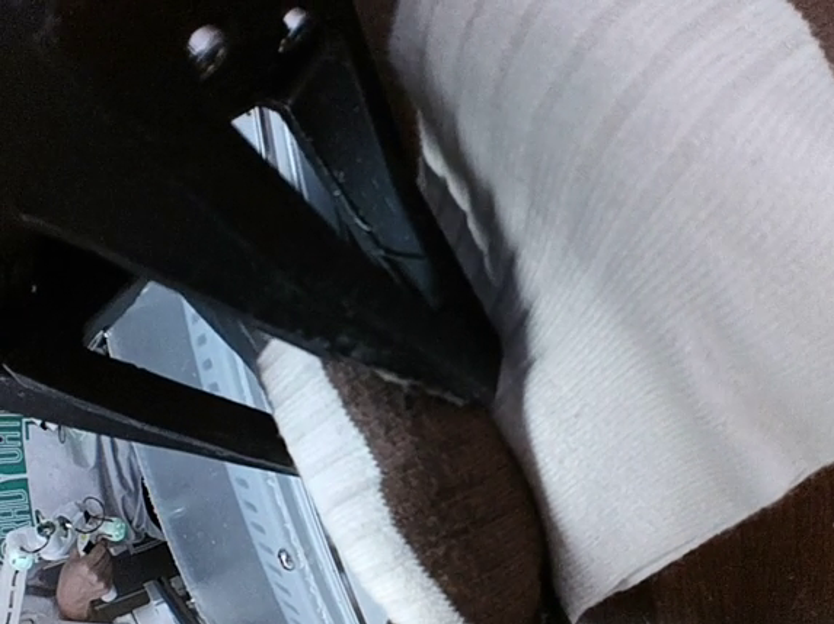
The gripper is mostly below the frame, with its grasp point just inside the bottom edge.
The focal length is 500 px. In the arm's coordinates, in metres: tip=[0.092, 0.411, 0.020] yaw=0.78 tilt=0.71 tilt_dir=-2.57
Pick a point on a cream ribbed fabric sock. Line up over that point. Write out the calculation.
Cream ribbed fabric sock: pixel (696, 250)
Where the gripper would land: (505, 590)
Gap right in the picture ≈ 0.031 m
Gap up in the picture ≈ 0.072 m
Picture right, in the arm's axes = (cos(yaw), sin(yaw)) = (cos(0.78), sin(0.78)) = (0.711, 0.703)
Picture up, in the arm's axes = (-sin(yaw), cos(yaw)) = (-0.703, 0.711)
Move = gap right × picture right + gap up × picture up = 0.031 × (0.711, 0.703) + 0.072 × (-0.703, 0.711) = (-0.029, 0.073) m
Goal = tip + move = (0.092, 0.411) + (-0.029, 0.073) = (0.063, 0.484) m
Distance to move = √((-0.029)² + 0.073²) = 0.079 m
Already lined up (within 0.02 m)? 0.079 ≥ 0.02, so no
